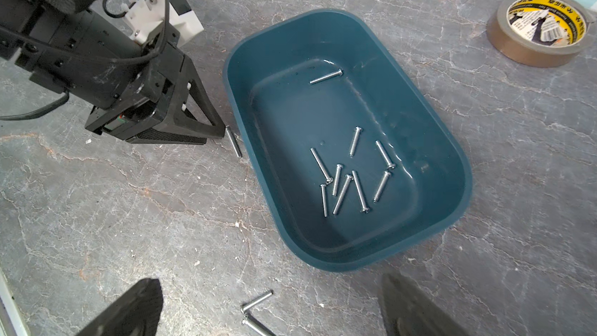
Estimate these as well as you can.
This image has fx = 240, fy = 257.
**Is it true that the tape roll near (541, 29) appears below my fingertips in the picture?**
no

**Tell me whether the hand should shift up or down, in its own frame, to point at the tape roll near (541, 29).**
up

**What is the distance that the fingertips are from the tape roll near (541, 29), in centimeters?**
44.0

